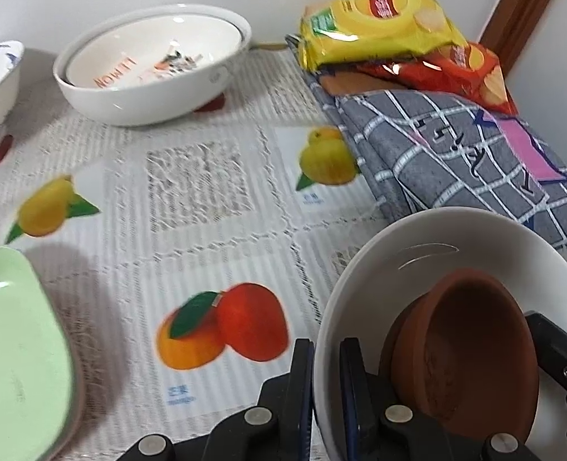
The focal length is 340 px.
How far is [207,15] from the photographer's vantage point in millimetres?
332

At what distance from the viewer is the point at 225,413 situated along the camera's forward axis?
0.18 meters

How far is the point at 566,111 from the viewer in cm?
38.6

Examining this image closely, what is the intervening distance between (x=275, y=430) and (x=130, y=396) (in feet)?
0.48

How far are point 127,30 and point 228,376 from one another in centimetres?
37.4

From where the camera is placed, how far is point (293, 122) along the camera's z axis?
321mm

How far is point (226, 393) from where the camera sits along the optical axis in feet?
0.60

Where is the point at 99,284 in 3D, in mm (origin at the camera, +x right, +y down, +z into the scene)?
(-127, 34, 210)

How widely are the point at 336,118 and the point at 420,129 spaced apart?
0.262 feet

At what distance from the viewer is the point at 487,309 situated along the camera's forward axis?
113 millimetres

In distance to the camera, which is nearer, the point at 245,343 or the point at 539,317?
the point at 539,317

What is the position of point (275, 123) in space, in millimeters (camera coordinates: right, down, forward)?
(-9, -102, 317)

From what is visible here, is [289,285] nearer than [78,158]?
Yes

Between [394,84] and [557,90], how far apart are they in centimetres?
30.8

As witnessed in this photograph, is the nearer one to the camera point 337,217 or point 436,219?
point 436,219

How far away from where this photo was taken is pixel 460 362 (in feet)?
0.38

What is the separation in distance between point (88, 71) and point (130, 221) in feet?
0.64

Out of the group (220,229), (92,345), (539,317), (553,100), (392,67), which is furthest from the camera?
(553,100)

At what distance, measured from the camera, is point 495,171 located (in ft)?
0.94

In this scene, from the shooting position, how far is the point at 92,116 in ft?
0.85

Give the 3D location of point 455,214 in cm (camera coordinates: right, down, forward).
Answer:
(6.5, -0.7, 11.8)

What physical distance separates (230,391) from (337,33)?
0.35 m

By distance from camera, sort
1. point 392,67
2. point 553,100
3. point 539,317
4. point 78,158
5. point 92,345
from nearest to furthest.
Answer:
point 539,317 < point 92,345 < point 78,158 < point 392,67 < point 553,100
